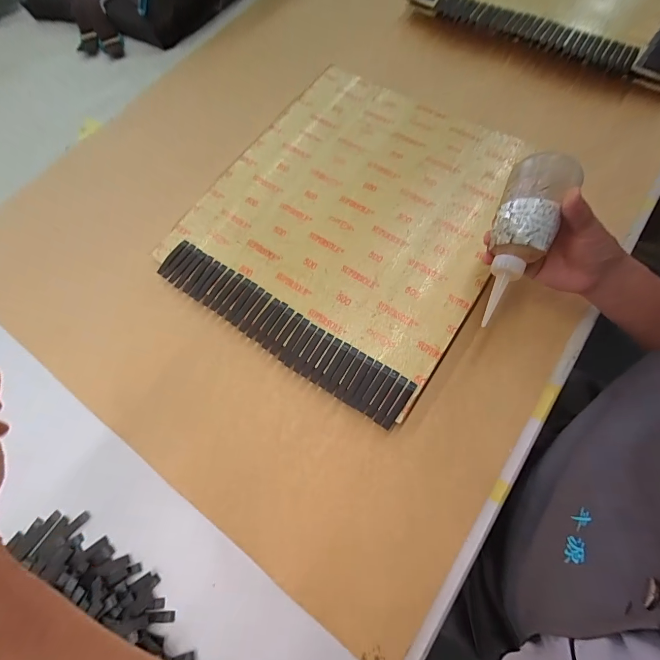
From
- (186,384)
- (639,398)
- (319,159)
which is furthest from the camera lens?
(319,159)

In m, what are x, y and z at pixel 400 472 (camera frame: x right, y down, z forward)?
(0.076, 0.154, 0.369)

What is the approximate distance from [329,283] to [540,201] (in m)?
0.239

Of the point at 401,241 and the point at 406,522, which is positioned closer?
the point at 406,522

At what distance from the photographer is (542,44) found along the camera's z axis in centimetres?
57.2

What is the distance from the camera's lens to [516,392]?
15.68 inches

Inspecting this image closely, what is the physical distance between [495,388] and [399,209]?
26.6 centimetres

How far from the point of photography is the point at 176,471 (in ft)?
1.241

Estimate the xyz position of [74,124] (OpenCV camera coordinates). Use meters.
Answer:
(-0.452, -0.364, 0.605)

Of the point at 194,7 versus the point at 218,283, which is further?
the point at 194,7

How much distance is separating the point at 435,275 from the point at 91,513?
1.583ft

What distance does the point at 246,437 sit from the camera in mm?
391

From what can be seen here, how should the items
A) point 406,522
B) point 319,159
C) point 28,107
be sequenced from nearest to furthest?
point 406,522, point 319,159, point 28,107

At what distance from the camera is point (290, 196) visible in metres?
0.490

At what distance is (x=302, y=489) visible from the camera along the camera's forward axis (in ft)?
1.225

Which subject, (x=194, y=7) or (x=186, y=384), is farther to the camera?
(x=194, y=7)

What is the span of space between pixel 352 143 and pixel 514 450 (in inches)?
18.99

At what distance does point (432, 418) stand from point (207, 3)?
83.6cm

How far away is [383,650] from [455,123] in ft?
2.267

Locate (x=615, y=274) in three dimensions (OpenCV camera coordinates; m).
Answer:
(0.291, -0.056, 0.348)

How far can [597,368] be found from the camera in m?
0.548

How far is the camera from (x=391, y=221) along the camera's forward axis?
1.532 ft

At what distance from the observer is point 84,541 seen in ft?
1.188
